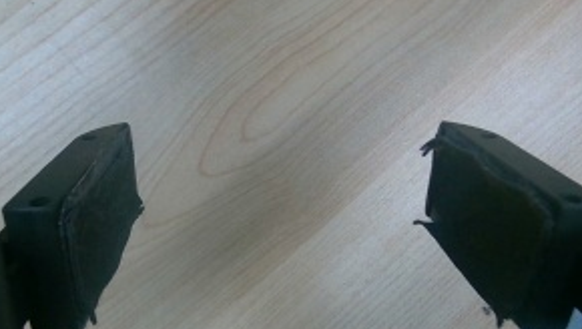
Operator: Which is at less depth: point (332, 267) or point (454, 149)?
Robot: Point (454, 149).
Operator: Checking: how far is point (468, 213) from point (125, 225)? (Unit: centimeters) No need to be exact.
Robot: 8 centimetres.
Operator: Depth check: is point (89, 33) in front of point (125, 225) from the camera's point of view?
Robot: No.
Operator: Distance of point (468, 213) from camera < 22 centimetres?
Robot: Yes.
Operator: Which one is more in the foreground, point (193, 11) or point (53, 177)?
Robot: Point (53, 177).
